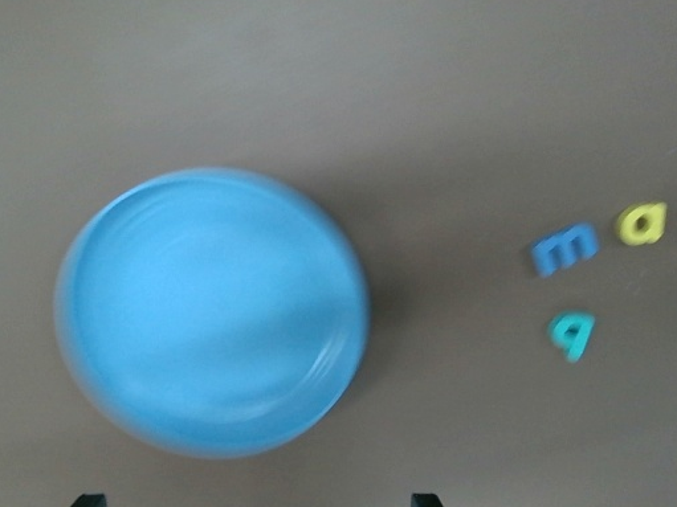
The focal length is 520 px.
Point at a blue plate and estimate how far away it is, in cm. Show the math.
Pixel: (213, 298)
Edge pixels: (107, 206), (320, 419)
Size in pixels = sqrt((320 - 107)^2 + (419 - 206)^2) = 301 px
Real size: about 19.5 cm
Depth = focal length * real size / size in pixels = 520 * 19.5 / 301 = 33.7 cm
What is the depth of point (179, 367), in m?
0.37
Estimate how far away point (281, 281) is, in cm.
34.3
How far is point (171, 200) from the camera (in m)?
0.32
